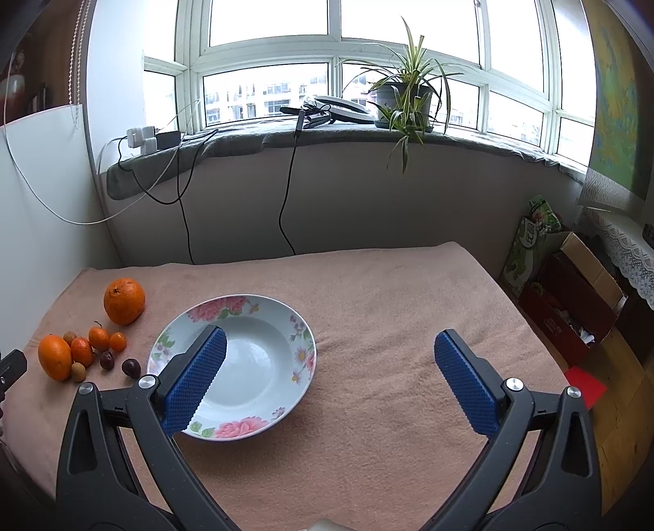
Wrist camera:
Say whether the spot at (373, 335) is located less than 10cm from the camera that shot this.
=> No
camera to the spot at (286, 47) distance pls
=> 84.0cm
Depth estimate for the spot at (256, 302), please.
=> 28.6cm
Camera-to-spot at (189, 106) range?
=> 92.4cm
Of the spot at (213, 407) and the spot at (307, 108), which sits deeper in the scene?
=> The spot at (307, 108)
